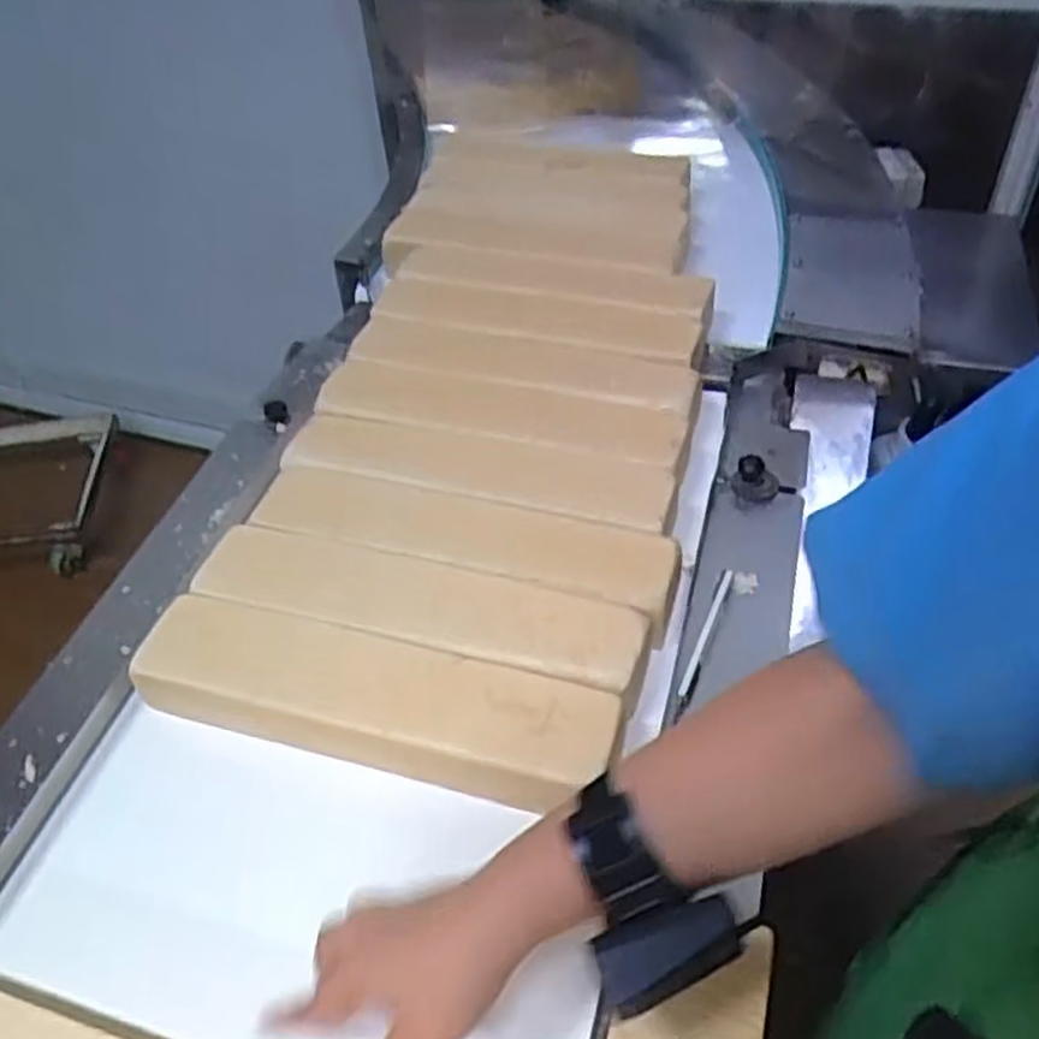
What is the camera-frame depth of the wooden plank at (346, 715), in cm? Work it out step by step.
Edges: (142, 643), (611, 760)
Physical size across the view ≈ 34.9 cm
Size in pixels = sqrt((611 - 142)^2 + (760 - 643)^2) = 483 px
Focal length ≈ 890 px
Depth = focal length * physical size / size in pixels = 890 * 34.9 / 483 = 64.3 cm
